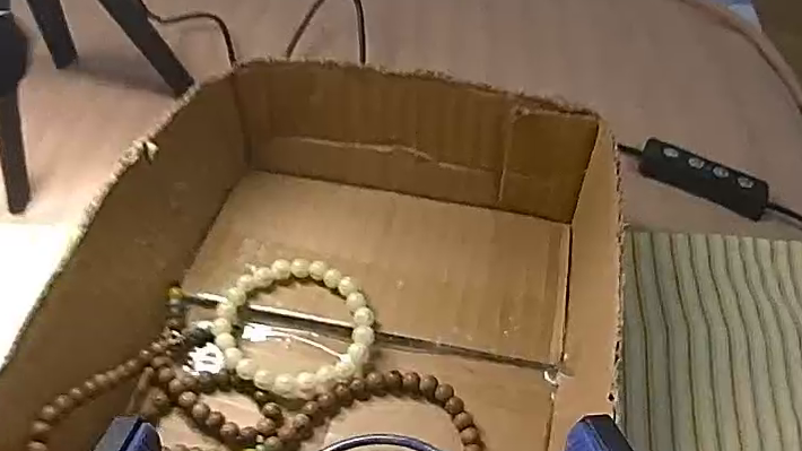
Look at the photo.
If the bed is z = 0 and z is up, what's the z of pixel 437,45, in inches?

Pixel 437,45 is 0.0 in above the bed.

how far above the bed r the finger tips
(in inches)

The fingertips are 4.1 in off the bed.

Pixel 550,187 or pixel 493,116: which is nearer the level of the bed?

Of pixel 550,187 and pixel 493,116, pixel 550,187 is lower.

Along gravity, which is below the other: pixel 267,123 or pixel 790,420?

The one that's lower is pixel 790,420.

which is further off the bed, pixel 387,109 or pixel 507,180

The one that's higher is pixel 387,109.

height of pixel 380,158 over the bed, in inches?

Relative to the bed, the height of pixel 380,158 is 0.9 in.

